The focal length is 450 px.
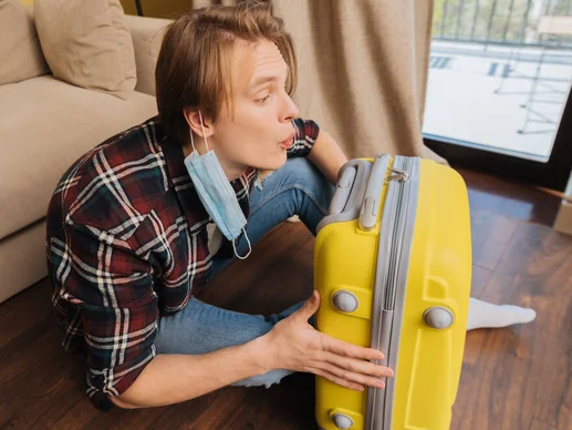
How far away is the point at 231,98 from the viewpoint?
0.68 meters

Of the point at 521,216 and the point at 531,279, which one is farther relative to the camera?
the point at 521,216

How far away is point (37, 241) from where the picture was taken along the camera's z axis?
1.22 m

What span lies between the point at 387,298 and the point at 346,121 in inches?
40.6

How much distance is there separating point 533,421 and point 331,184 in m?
0.65

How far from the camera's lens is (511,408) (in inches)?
37.7

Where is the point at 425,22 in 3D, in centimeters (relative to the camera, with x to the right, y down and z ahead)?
(45, -62, 149)

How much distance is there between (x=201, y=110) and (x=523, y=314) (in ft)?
3.01

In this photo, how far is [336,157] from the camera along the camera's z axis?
1.08 metres

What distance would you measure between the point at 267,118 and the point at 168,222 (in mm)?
232

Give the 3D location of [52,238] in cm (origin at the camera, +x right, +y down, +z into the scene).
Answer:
(-39, 4, 75)

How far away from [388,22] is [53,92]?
3.49 feet

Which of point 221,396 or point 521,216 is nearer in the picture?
point 221,396

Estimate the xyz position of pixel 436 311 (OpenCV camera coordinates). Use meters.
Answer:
(0.21, 0.13, 0.63)

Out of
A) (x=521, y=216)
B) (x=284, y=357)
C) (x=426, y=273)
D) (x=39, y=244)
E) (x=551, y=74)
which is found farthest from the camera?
(x=551, y=74)

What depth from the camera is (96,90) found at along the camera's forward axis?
1469 millimetres

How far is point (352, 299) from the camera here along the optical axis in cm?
66

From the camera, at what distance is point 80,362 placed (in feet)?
3.50

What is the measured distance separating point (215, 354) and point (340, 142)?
41.3 inches

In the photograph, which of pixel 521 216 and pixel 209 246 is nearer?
pixel 209 246

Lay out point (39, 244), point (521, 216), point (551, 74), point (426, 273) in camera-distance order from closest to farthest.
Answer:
1. point (426, 273)
2. point (39, 244)
3. point (521, 216)
4. point (551, 74)

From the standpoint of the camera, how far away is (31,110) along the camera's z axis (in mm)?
1309

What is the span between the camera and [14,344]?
1114 mm
